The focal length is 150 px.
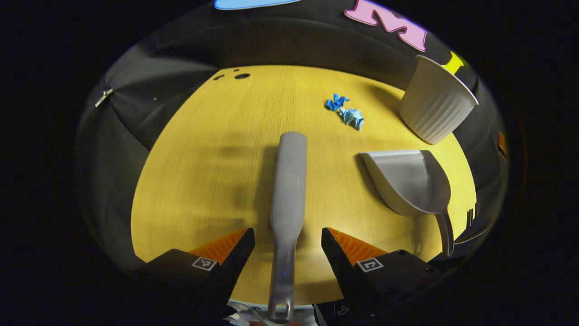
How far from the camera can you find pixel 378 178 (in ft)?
0.623

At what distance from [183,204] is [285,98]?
326 millimetres

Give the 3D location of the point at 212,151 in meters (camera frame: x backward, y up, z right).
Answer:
(-0.229, 0.029, -0.135)

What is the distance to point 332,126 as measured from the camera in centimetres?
27.4

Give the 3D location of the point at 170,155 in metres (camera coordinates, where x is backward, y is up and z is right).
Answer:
(-0.218, 0.024, -0.236)

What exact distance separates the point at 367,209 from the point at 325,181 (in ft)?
0.278

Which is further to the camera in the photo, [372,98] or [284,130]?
[372,98]

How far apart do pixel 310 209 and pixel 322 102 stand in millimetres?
278

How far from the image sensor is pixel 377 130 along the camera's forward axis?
0.932 feet

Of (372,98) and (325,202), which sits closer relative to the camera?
(325,202)

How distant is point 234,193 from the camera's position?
0.195 meters

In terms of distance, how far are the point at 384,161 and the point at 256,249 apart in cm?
27.2

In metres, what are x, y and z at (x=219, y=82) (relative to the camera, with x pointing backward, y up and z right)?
(-0.364, 0.311, -0.229)

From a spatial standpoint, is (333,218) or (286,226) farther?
(333,218)

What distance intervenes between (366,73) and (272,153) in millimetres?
595

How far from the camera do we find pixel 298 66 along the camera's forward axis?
1.460ft

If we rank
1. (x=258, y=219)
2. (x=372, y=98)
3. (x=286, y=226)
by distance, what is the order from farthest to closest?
(x=372, y=98) > (x=258, y=219) > (x=286, y=226)

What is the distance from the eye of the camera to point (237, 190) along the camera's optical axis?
19.7cm

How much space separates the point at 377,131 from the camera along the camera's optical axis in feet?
0.924

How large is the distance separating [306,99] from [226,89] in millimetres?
230

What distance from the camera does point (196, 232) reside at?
158 millimetres

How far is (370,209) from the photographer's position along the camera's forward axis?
0.191m

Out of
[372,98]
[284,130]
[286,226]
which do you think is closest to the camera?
[286,226]
